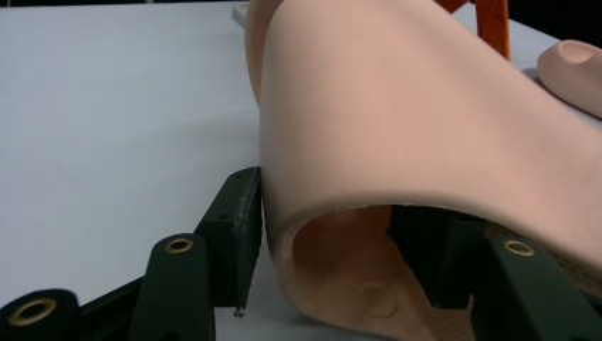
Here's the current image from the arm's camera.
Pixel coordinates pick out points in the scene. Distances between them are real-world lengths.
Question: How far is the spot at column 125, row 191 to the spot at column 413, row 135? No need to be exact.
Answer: 152 millimeters.

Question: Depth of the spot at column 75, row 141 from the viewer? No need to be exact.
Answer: 183 millimeters.

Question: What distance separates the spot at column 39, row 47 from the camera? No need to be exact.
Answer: 254 millimeters.

